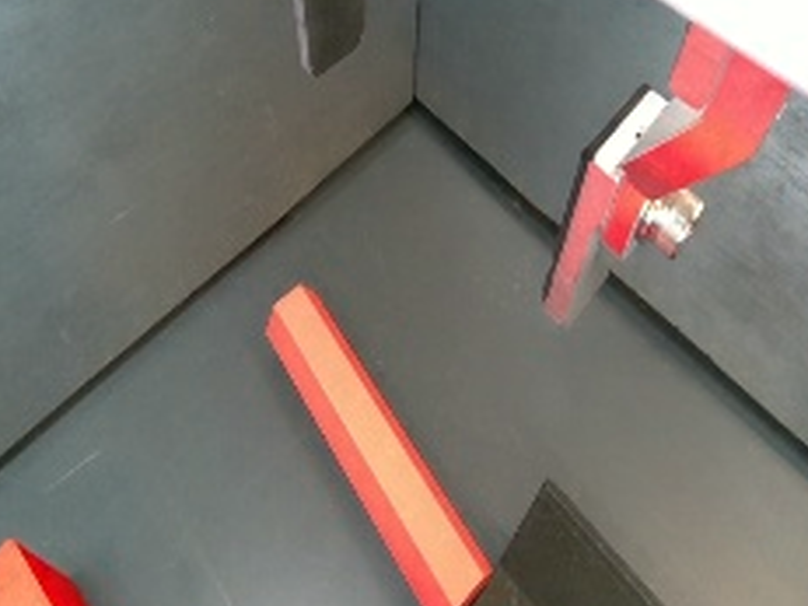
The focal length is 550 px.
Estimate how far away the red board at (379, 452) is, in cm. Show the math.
True span ≈ 3.2 cm
Edges: (346, 473), (406, 437)
Apparent span = √((406 - 346)² + (473 - 437)²) = 70 px
Depth = focal length × true span / apparent span = 550 × 3.2 / 70 = 25.1 cm
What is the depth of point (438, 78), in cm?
39.9
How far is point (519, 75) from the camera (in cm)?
36.8
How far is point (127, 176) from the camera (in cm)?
30.9
